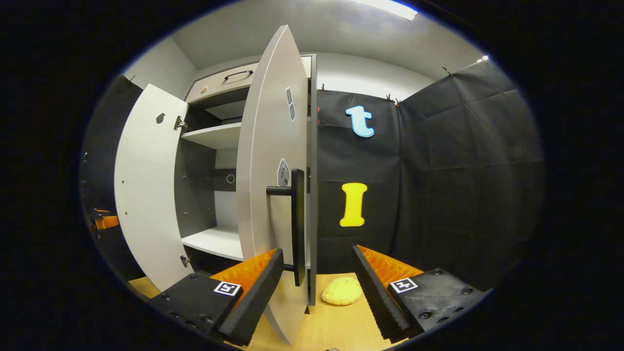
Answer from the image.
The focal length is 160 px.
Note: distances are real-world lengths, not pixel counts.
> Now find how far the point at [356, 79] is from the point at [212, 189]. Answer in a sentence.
Measured point to point, the point at [212, 189] and the point at [356, 79] are 152.1cm apart.
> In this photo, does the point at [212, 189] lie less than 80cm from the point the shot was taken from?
yes
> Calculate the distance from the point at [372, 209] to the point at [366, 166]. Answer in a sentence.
The straight-line distance between the point at [372, 209] and the point at [366, 166] is 31.9cm.
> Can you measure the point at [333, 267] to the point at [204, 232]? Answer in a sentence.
The estimated distance from the point at [204, 232] to the point at [333, 267] is 86.7cm.
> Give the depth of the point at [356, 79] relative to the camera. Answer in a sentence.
The image puts the point at [356, 79] at a depth of 114.3cm.
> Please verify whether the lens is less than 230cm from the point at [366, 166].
yes
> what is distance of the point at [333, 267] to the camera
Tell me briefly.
Measured from the camera, the point at [333, 267] is 93.0cm away.
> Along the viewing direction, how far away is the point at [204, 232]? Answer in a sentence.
By my estimate, the point at [204, 232] is 51.2cm from the camera.
